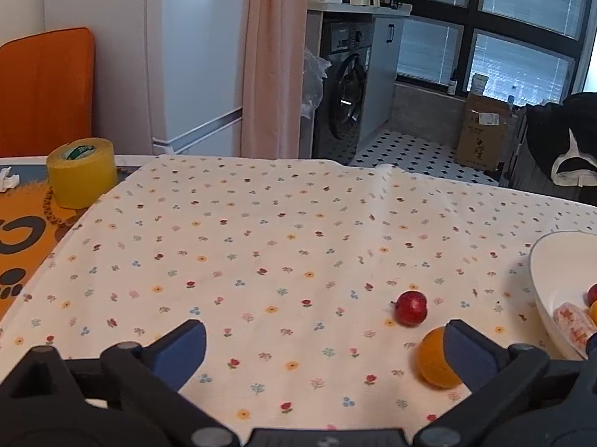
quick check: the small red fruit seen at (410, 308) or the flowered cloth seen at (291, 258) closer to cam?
small red fruit
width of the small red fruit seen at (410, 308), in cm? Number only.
2.3
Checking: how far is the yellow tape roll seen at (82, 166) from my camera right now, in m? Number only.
0.337
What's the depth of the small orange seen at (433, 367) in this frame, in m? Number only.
0.218
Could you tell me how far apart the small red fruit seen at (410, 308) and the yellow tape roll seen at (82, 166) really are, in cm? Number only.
33.7
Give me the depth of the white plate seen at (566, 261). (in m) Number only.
0.304
